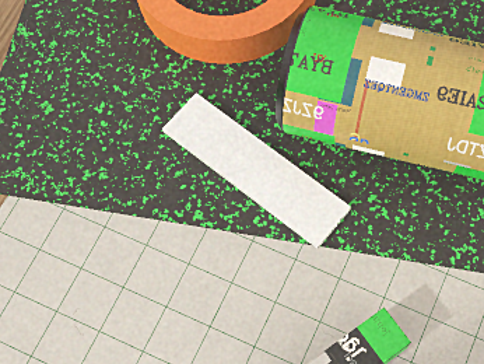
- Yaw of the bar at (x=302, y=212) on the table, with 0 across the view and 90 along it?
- Roughly 40°
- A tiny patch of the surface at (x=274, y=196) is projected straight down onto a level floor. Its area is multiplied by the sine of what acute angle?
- Roughly 90°
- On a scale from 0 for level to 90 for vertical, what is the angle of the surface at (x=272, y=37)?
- Roughly 90°
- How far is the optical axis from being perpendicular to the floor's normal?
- Roughly 67°
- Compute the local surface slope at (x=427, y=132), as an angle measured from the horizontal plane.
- Roughly 57°
